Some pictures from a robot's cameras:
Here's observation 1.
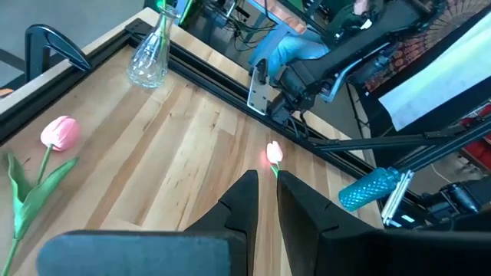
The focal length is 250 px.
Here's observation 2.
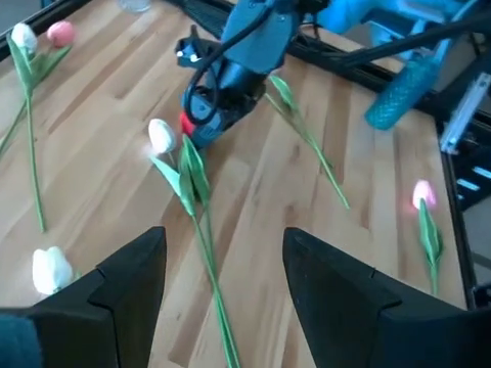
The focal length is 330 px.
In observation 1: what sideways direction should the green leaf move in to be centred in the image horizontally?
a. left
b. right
b

